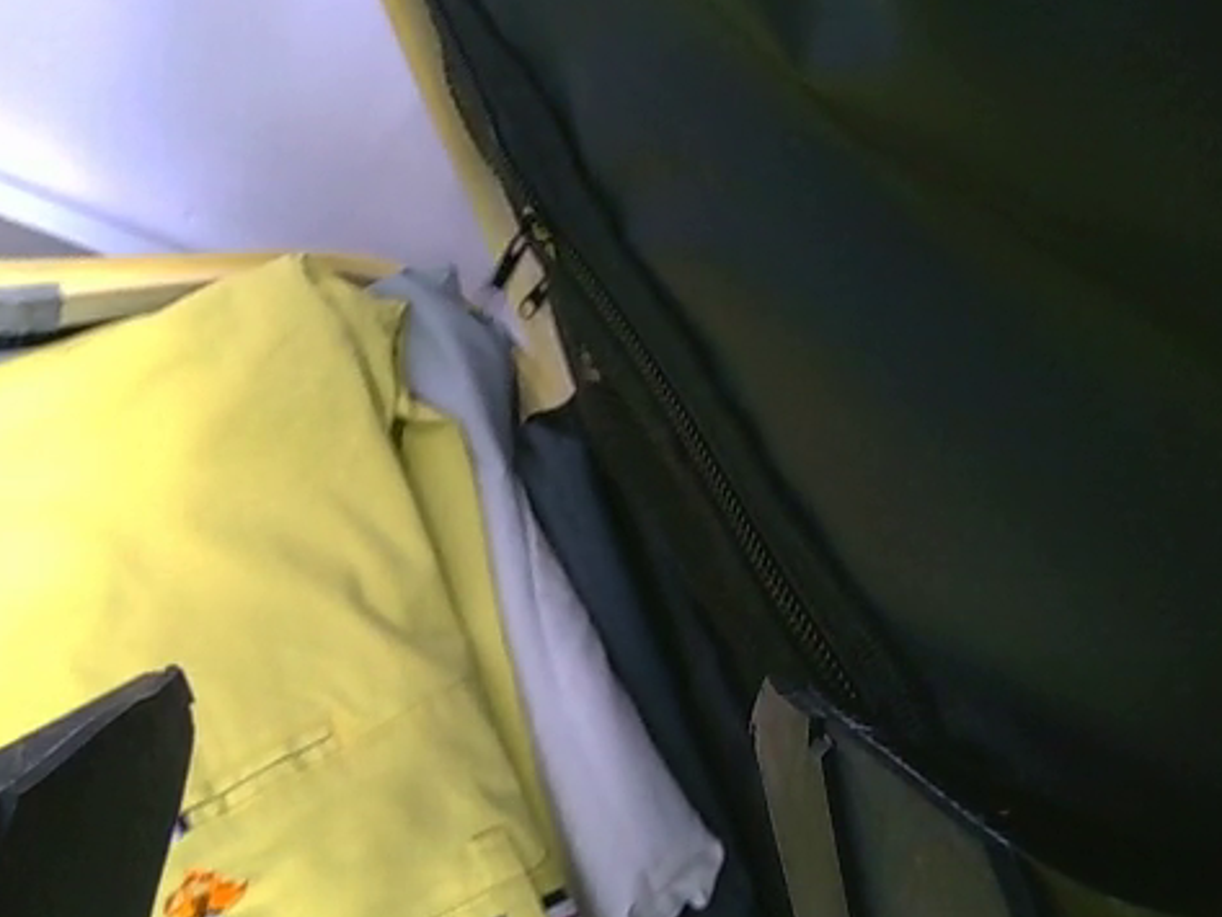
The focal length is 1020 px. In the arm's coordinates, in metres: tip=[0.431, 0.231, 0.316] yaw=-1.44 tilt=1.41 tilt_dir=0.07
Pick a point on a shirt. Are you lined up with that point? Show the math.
Shirt: at (158, 561)
Going straight down, the gripper lands at: (275, 870)
Error right in the picture ~ -0.047 m
Error up in the picture ~ 0.089 m
Picture right, in the arm's axes = (cos(yaw), sin(yaw)) = (cos(-1.44), sin(-1.44)) = (0.130, -0.991)
Picture up, in the arm's axes = (-sin(yaw), cos(yaw)) = (0.991, 0.130)
Move = error right * picture right + error up * picture up = -0.047 * (0.130, -0.991) + 0.089 * (0.991, 0.130) = (0.082, 0.058) m
New position = tip + move = (0.431, 0.231) + (0.082, 0.058) = (0.513, 0.289) m
Distance to move = sqrt(0.082**2 + 0.058**2) = 0.100 m
Lined up (within 0.02 m)? 0.100 >= 0.02, so no
